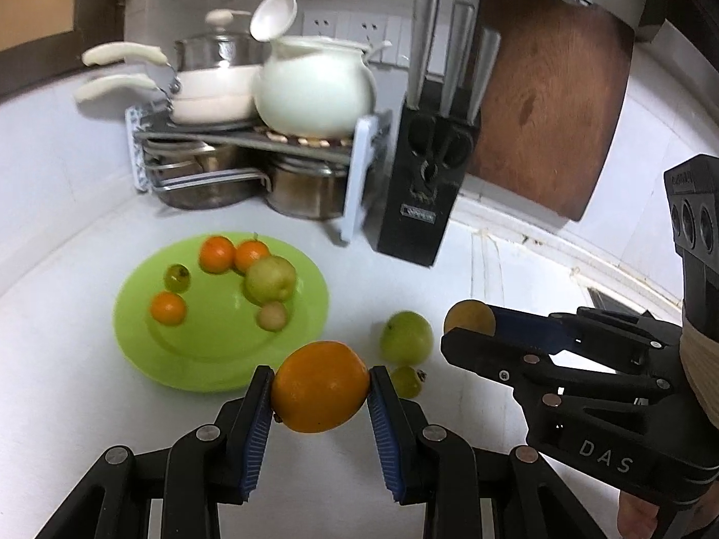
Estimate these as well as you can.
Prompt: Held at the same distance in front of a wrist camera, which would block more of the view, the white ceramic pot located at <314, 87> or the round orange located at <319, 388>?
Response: the white ceramic pot

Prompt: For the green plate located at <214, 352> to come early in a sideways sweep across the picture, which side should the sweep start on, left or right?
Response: left

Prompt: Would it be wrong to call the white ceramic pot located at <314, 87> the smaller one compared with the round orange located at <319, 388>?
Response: yes

